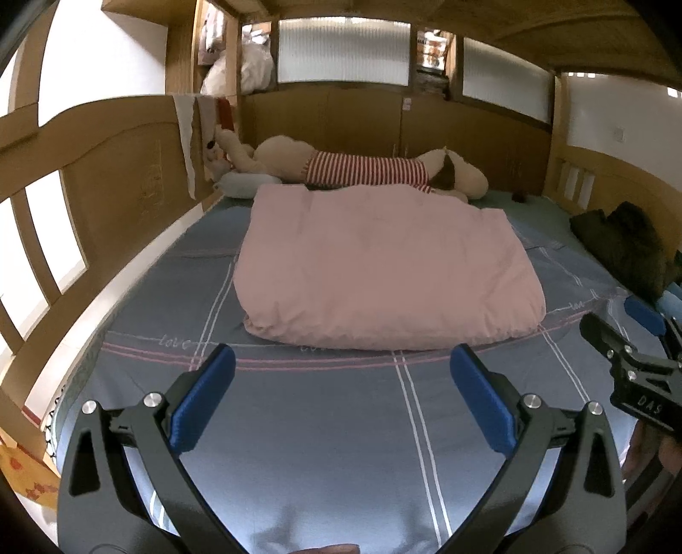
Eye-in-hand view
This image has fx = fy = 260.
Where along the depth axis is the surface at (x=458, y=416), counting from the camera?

Approximately 28.4 centimeters

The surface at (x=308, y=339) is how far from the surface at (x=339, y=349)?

Approximately 5.9 centimeters

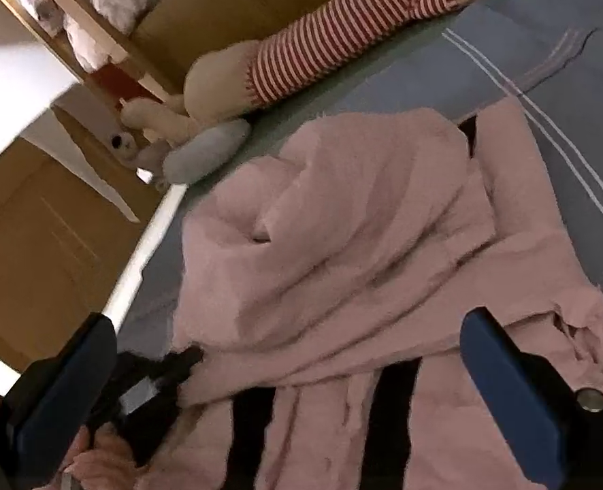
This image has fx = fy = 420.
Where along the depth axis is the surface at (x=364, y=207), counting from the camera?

Approximately 32.1 centimeters

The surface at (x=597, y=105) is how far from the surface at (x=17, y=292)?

Approximately 100.5 centimeters

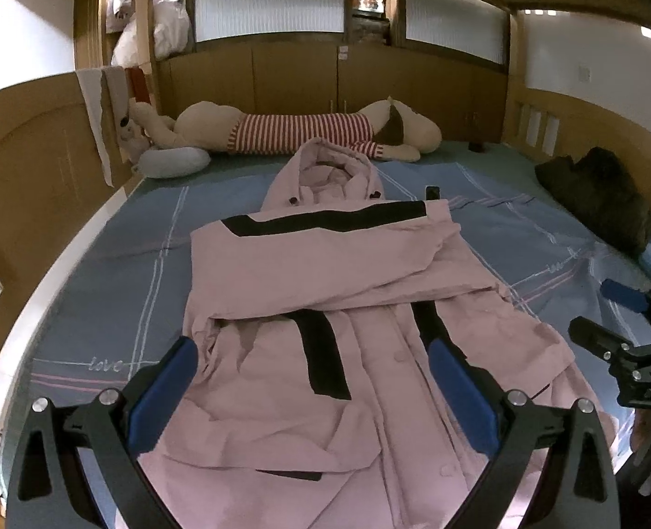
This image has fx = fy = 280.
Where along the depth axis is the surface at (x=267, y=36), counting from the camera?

Approximately 94.8 centimeters

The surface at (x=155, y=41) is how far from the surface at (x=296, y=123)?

Approximately 77.2 centimeters

